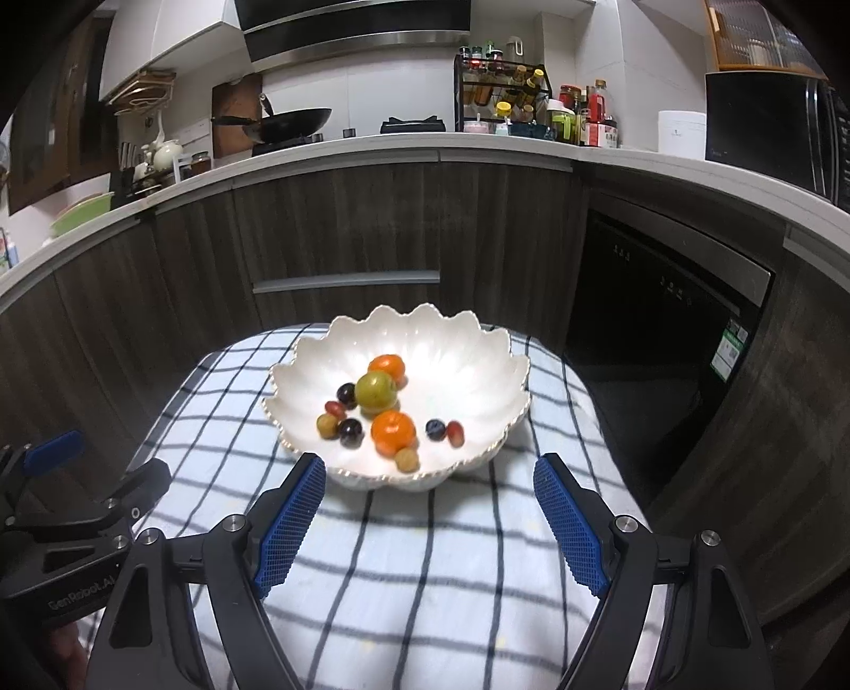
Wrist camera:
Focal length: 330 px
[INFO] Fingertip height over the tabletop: 6.3 in.
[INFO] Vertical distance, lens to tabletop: 10.5 in.
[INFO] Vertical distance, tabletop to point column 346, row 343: 1.4 in.
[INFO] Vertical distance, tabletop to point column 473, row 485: 0.0 in.
